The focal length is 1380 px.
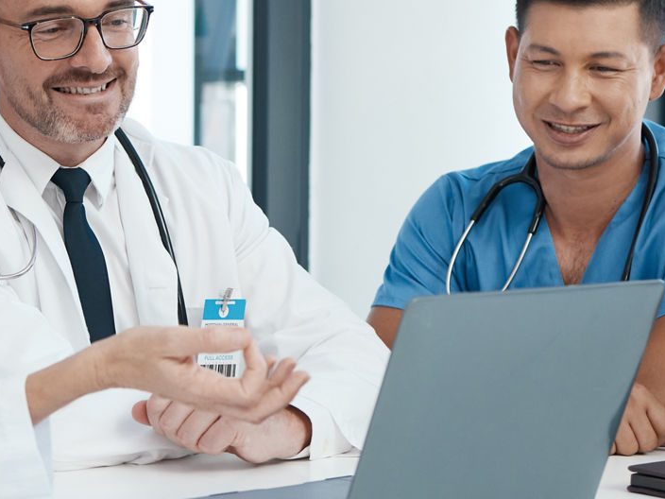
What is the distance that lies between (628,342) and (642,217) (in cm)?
85

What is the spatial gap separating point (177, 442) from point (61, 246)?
1.52 feet

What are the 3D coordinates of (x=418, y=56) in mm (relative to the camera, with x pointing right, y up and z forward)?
(229, 512, 3660)

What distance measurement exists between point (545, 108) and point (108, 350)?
107cm

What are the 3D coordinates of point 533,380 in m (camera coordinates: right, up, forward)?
(0.18, -0.11, 1.21)

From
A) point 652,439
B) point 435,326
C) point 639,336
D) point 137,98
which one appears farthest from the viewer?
point 137,98

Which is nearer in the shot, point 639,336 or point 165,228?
point 639,336

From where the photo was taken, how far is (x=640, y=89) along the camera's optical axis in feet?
7.06

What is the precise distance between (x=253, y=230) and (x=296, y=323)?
0.66 feet

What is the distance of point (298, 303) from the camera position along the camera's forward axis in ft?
6.71

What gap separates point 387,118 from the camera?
371cm

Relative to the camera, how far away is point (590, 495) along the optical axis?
51.9 inches

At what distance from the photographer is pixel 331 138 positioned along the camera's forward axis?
149 inches

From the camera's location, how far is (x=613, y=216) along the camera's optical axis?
2.14 meters

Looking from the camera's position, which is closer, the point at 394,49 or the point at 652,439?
the point at 652,439

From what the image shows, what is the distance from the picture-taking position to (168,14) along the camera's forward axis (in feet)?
11.8

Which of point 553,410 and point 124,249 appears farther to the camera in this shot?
point 124,249

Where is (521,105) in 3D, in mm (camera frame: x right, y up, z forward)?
(302, 230, 2203)

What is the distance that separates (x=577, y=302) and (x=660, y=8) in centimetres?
112

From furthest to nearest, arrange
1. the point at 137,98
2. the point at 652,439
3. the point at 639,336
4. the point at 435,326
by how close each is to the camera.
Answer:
1. the point at 137,98
2. the point at 652,439
3. the point at 639,336
4. the point at 435,326

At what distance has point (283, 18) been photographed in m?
3.69

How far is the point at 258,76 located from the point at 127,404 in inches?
85.0

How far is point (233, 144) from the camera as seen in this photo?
12.2 feet
